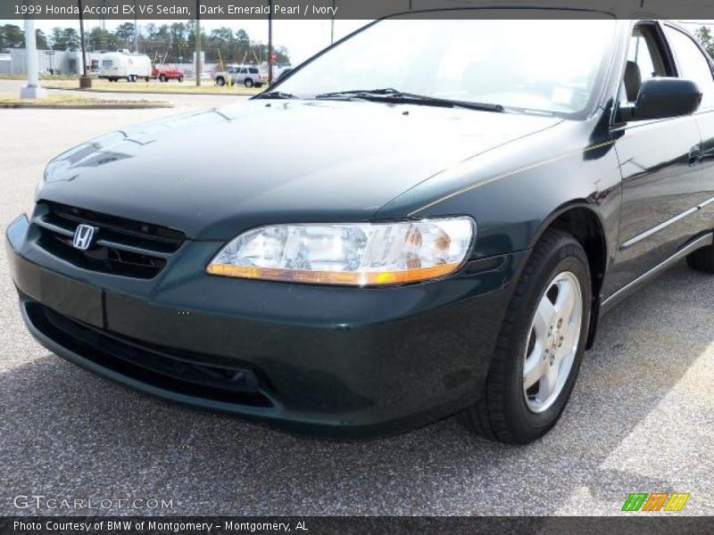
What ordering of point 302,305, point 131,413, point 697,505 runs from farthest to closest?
point 131,413 → point 697,505 → point 302,305

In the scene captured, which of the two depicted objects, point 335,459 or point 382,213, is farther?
point 335,459

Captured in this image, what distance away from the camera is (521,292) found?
215 centimetres

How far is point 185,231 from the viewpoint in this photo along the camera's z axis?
198cm

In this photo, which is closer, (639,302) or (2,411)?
(2,411)

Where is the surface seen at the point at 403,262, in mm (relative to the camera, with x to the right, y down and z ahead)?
(123, -13, 1891)

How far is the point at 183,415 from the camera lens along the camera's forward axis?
2.56 metres

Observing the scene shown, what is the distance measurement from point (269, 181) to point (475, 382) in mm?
832

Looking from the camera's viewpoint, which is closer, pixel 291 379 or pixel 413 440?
pixel 291 379

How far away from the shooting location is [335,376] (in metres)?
1.85

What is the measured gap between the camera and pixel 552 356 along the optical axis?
2.52 meters

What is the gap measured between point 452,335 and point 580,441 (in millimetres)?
868

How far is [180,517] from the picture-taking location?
6.61 feet

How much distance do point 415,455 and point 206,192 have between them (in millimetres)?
1089

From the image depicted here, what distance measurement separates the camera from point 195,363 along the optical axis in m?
1.98

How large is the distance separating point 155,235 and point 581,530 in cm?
145

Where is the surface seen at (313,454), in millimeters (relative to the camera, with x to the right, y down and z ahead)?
(-142, 613, 2369)

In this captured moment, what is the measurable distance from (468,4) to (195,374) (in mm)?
2516

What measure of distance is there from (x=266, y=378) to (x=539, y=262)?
35.5 inches

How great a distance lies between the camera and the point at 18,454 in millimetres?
2273

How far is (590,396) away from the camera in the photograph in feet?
9.45

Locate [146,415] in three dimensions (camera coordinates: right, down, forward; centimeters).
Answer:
(-74, 52, 255)

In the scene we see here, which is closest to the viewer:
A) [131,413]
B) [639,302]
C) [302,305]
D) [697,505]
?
[302,305]
